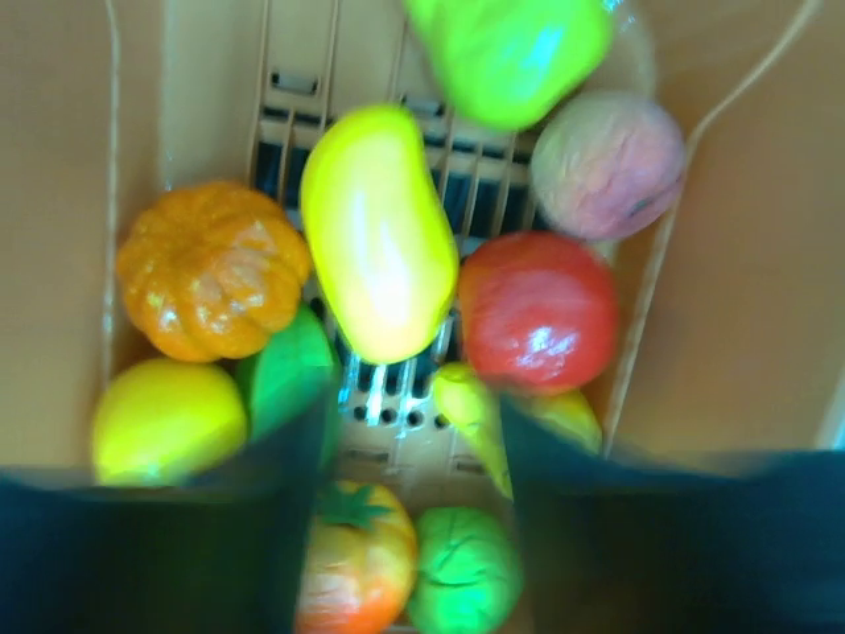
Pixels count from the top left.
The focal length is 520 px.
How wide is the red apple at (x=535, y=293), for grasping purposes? 2.7 in
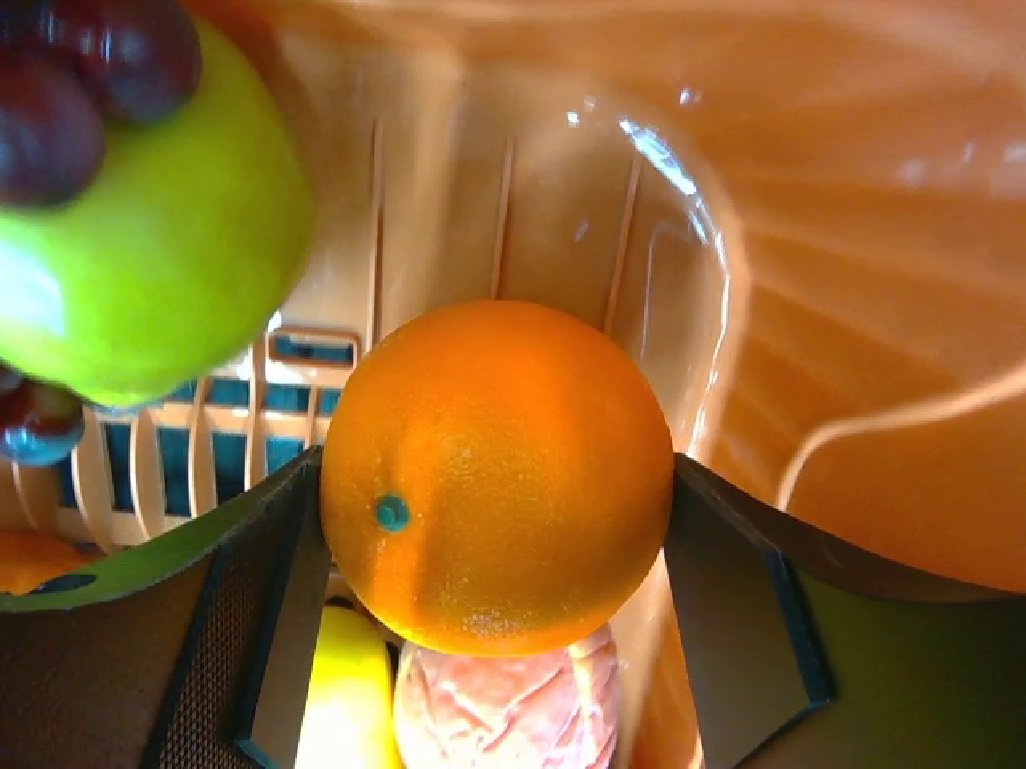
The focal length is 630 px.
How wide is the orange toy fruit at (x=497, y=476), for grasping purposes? 2.5 in
